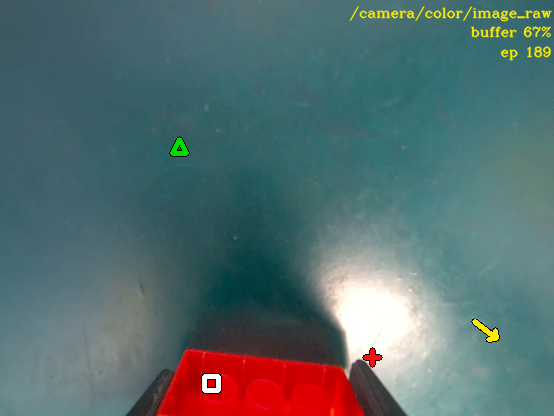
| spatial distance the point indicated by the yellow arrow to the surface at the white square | 11.4 cm |
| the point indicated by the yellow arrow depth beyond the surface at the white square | 3.4 cm |
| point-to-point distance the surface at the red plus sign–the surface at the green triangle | 10.7 cm |
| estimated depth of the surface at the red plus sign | 10.3 cm |
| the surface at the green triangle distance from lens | 8.7 cm |
